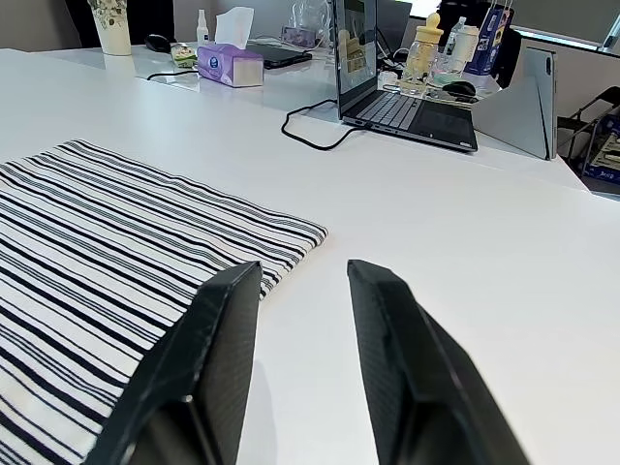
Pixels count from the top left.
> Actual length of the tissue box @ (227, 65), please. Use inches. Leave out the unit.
6
